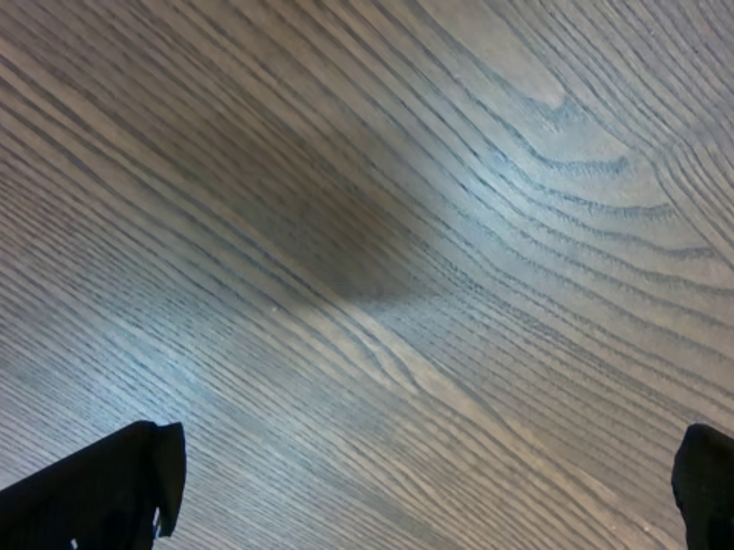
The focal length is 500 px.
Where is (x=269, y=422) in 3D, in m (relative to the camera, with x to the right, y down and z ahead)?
(-0.044, 0.067, 0.231)

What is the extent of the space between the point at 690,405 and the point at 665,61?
0.17 m

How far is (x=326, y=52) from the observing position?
18.6 cm

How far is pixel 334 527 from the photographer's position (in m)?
0.25

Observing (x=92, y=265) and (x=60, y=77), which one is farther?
(x=92, y=265)

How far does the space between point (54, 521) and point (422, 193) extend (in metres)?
0.16

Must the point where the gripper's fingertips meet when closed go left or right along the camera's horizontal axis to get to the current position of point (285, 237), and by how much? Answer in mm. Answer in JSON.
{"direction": "left", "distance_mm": 40}

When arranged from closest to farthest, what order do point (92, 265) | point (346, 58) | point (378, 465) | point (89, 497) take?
1. point (89, 497)
2. point (346, 58)
3. point (92, 265)
4. point (378, 465)

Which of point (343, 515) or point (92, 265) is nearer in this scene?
point (92, 265)

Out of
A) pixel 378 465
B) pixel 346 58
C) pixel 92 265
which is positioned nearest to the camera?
pixel 346 58

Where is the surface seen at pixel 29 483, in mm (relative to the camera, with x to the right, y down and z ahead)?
(-48, 30, 75)

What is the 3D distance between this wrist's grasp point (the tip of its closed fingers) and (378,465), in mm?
156

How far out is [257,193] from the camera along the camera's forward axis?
200 mm

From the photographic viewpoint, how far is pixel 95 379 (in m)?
0.22

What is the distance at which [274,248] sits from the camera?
0.679ft

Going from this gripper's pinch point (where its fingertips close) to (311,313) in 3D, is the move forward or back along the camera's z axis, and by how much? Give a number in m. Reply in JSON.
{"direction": "forward", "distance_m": 0.121}

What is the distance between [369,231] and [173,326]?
92 mm

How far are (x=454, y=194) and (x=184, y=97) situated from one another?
0.11 metres

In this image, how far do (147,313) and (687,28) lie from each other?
0.25 m

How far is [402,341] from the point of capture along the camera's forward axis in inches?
8.69

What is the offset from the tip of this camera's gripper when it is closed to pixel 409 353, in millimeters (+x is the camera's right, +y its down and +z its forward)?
(12, 1, 128)

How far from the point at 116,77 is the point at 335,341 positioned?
0.429 feet

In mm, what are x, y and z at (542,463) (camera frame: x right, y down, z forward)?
(88, 95, 243)

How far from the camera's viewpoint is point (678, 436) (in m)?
0.24

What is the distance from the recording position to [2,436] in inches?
9.03

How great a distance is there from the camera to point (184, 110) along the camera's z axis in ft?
0.63
